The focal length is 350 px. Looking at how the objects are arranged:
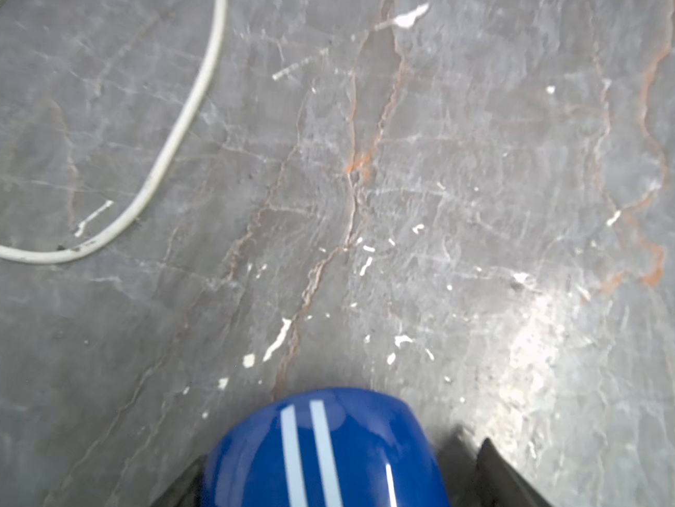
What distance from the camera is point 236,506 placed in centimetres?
7.0

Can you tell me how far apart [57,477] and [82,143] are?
0.330 ft

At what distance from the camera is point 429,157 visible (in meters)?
0.123

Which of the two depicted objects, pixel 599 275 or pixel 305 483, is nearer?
pixel 305 483

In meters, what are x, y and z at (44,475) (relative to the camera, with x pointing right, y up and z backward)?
(-0.083, -0.059, -0.098)

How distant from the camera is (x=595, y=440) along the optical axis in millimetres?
96

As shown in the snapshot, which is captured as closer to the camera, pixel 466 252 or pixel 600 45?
pixel 466 252

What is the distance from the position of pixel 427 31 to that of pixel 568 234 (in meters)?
0.088

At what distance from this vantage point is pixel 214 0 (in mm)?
144

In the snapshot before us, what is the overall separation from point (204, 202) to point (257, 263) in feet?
0.091

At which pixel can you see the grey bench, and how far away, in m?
[444,174], 0.121 m

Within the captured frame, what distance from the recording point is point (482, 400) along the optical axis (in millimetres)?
100

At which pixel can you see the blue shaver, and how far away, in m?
(326, 497), 0.067 m

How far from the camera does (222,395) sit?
10.3 cm

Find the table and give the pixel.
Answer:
(536,329)

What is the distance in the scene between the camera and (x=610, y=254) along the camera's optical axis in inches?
4.39

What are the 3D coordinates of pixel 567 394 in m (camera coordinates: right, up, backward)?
(0.069, -0.039, -0.100)

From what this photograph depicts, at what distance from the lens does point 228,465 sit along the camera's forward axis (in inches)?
2.99

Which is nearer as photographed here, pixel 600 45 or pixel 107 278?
pixel 107 278

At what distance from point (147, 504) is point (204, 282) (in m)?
0.060
